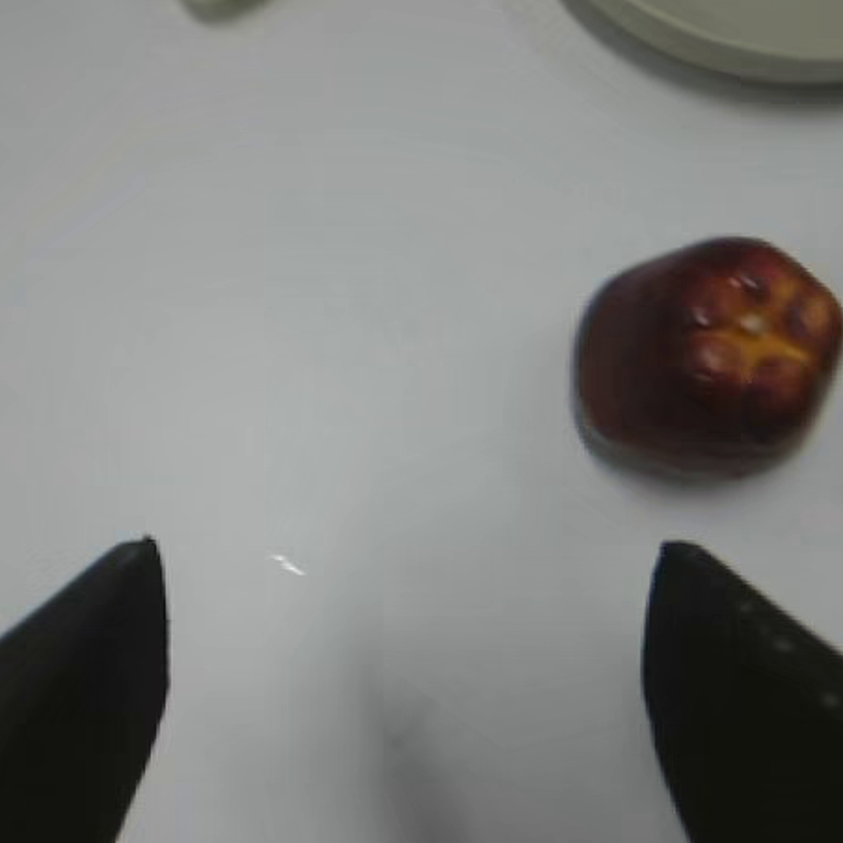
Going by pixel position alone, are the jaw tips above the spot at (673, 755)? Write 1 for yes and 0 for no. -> 1.
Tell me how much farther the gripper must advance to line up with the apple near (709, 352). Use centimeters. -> 9.0 centimeters ahead.
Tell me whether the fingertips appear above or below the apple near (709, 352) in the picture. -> The fingertips appear below the apple near (709, 352) in the picture.
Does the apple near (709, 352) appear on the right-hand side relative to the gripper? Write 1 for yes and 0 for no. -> 1
